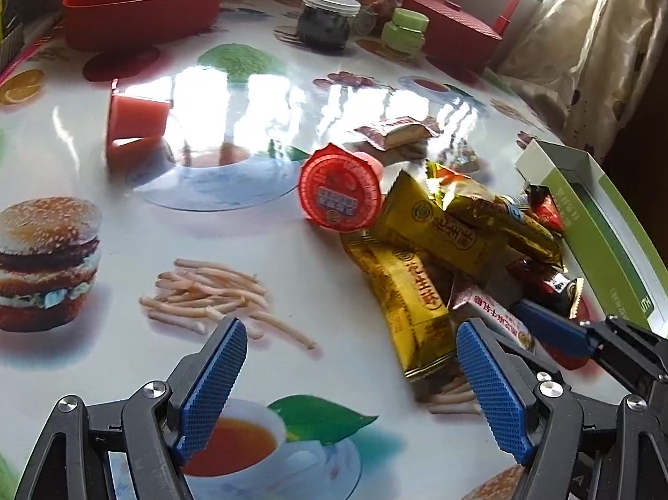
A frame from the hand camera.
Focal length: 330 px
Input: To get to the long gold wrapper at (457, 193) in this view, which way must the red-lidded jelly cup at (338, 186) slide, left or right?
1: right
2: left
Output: 1
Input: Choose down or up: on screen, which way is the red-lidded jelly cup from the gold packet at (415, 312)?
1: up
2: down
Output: 1
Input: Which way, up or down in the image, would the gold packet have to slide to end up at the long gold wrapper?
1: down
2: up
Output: 2
